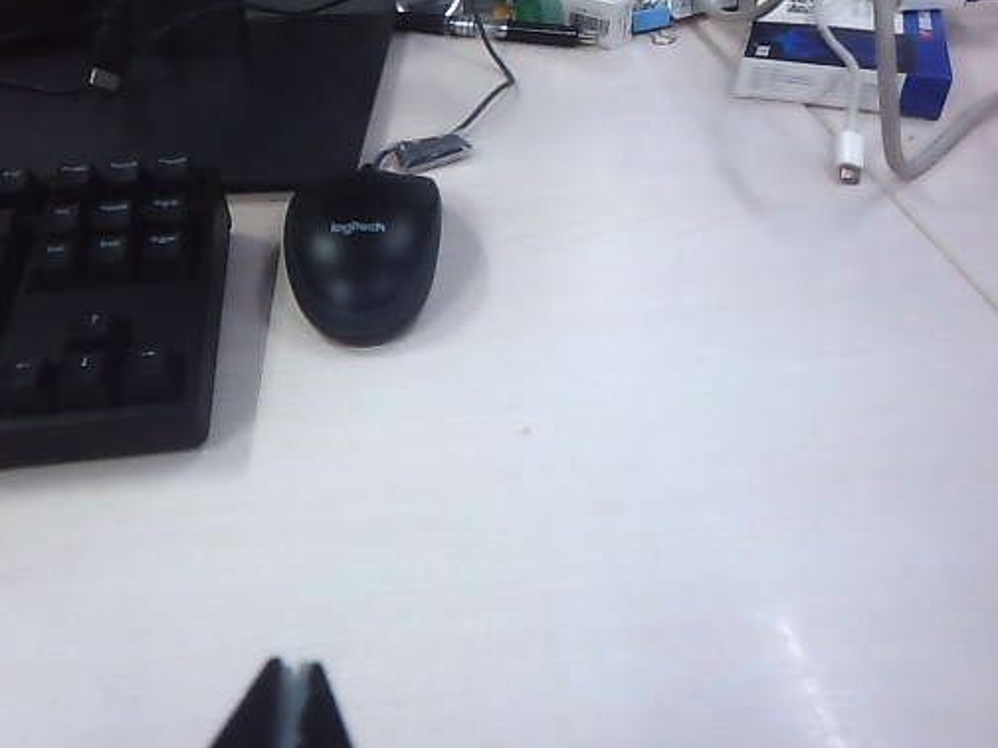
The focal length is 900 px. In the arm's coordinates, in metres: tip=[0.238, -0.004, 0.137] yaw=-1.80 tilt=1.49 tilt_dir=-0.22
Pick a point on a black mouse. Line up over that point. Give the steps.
Black mouse: pixel (365, 250)
Spot straight below the gripper: below the image
Offset right in the image ~ -0.005 m
Offset up in the image ~ 0.226 m
Image right, in the arm's axes = (cos(yaw), sin(yaw)) = (cos(-1.80), sin(-1.80)) = (-0.227, -0.974)
Image up, in the arm's axes = (-sin(yaw), cos(yaw)) = (0.974, -0.227)
Move = offset right * image right + offset up * image up = -0.005 * (-0.227, -0.974) + 0.226 * (0.974, -0.227) = (0.221, -0.046) m
Target = tip + move = (0.238, -0.004) + (0.221, -0.046) = (0.459, -0.050) m
Distance to move = sqrt(0.221**2 + (-0.046)**2) = 0.226 m
Lined up already (within 0.02 m)? 0.226 >= 0.02, so no
